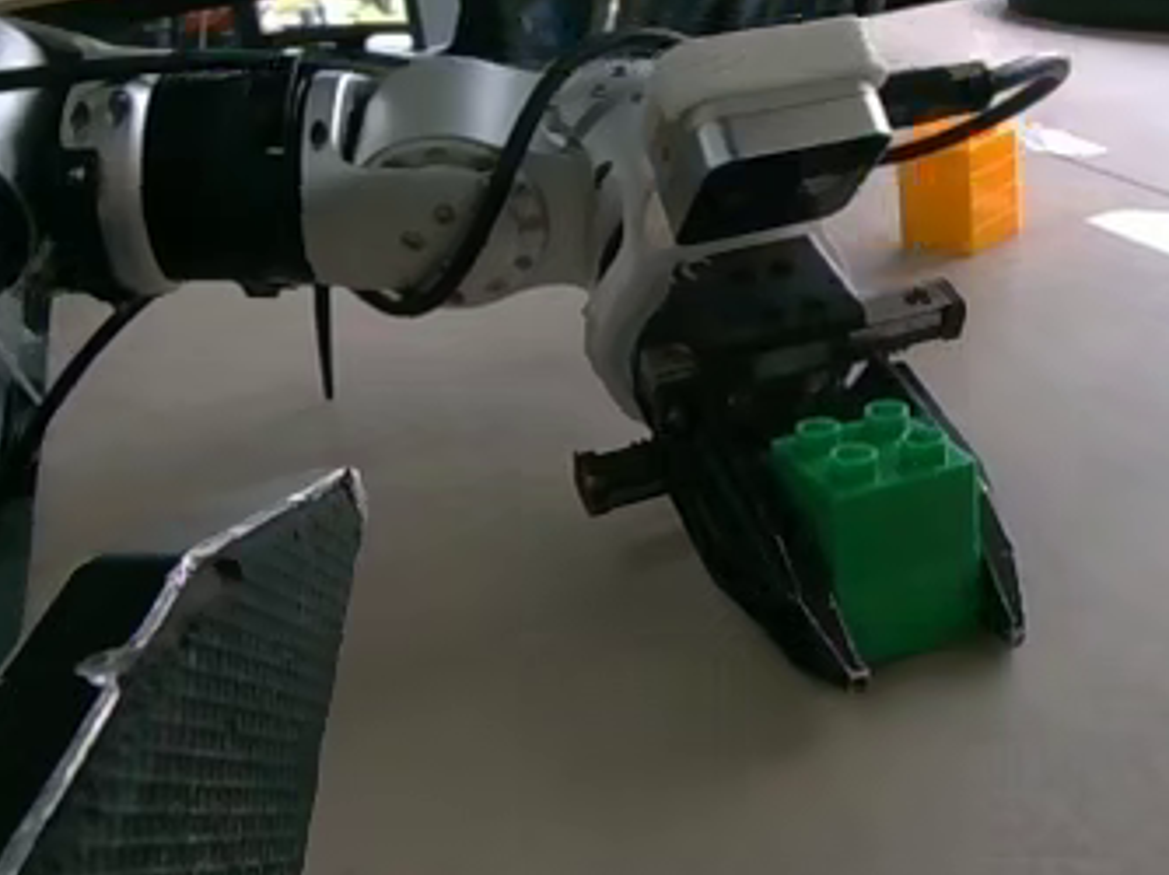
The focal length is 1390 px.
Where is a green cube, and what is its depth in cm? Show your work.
Position in the image: (880, 484)
Edge pixels: (855, 420), (957, 643)
Apparent size = sqrt((957 - 855)^2 + (643 - 420)^2) = 245 px
True size ≈ 5.1 cm
Distance = focal length * true size / apparent size = 1390 * 5.1 / 245 = 28.9 cm
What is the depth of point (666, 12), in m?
0.915
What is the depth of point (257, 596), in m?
0.082
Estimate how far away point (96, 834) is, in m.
0.063
